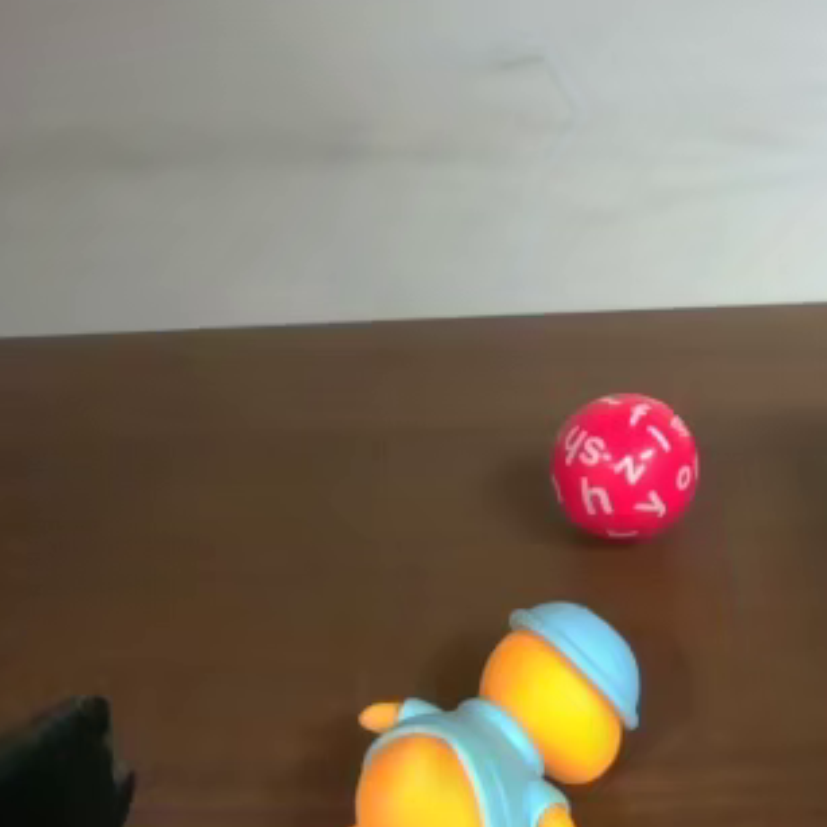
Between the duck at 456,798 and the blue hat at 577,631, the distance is 6.9 centimeters.
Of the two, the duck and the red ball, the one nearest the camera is the duck.
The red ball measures 6.2 centimeters across.
